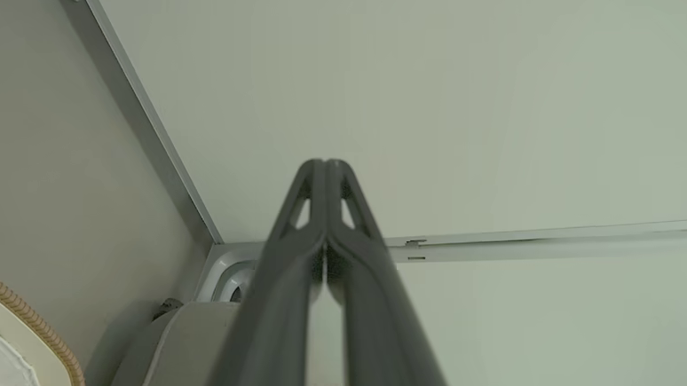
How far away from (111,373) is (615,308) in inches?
39.06

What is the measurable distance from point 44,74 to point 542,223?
86.3 cm

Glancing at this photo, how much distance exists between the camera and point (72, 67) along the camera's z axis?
623 millimetres

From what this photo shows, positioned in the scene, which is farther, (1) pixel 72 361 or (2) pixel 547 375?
(2) pixel 547 375

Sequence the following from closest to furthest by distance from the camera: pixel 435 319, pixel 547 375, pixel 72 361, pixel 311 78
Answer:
pixel 72 361 < pixel 311 78 < pixel 435 319 < pixel 547 375

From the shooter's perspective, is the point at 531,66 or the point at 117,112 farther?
the point at 117,112

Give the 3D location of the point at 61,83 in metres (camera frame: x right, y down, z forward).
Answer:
(-0.420, -0.162, 0.603)

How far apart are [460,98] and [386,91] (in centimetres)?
11.0

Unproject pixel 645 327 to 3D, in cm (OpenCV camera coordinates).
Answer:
(66.8, 29.7, 101.8)

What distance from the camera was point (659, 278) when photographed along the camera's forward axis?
0.900m

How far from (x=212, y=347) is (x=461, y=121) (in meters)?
0.504

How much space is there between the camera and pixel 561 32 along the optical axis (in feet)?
1.879

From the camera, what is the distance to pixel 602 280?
0.922m

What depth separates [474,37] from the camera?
588 mm

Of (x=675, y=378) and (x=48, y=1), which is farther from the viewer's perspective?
(x=675, y=378)

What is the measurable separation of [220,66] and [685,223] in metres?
0.844

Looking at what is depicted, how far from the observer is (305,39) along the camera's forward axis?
60.5cm

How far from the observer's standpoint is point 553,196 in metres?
0.784

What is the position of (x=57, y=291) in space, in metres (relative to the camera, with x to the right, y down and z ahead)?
(-0.402, 0.140, 0.592)

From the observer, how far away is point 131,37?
615 mm

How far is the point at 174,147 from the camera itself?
76.3 centimetres

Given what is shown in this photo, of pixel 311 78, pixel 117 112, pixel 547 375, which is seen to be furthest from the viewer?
pixel 547 375

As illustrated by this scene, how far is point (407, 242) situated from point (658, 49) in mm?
532
